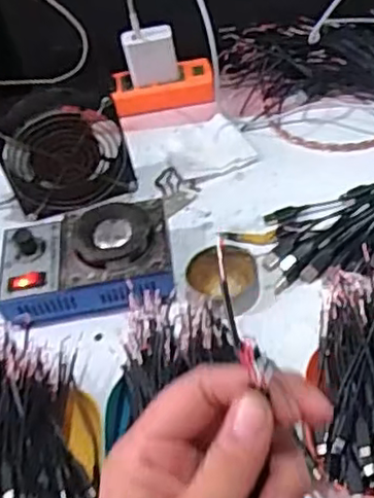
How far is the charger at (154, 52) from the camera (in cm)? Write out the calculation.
Edge pixels: (143, 27), (154, 85)
Real size ≈ 6.8 cm
Size in the image = sqrt((154 - 143)^2 + (85 - 27)^2) = 59 px
Focal length ≈ 670 px
Distance = focal length * real size / size in the image = 670 * 6.8 / 59 = 77.2 cm
